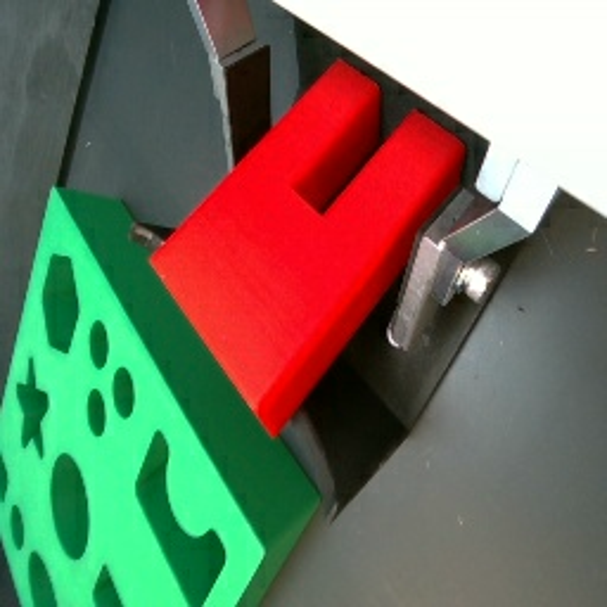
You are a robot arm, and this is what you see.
<question>What depth would a depth sensor at the camera report for point (503, 541)?
(A) 33cm (B) 15cm (C) 155cm (D) 71cm</question>
<answer>B</answer>
<question>depth check: point (302, 394) beyond point (110, 584)?
(A) No (B) Yes</question>
<answer>A</answer>
<question>Of the two, point (553, 496) and point (200, 380), which one is farther back?
(A) point (553, 496) (B) point (200, 380)</question>
<answer>B</answer>
<question>Point (572, 492) — depth?
(A) 14cm (B) 7cm</question>
<answer>A</answer>
<question>Distance of point (133, 468) from camera < 40cm?
(A) Yes (B) No</question>
<answer>A</answer>
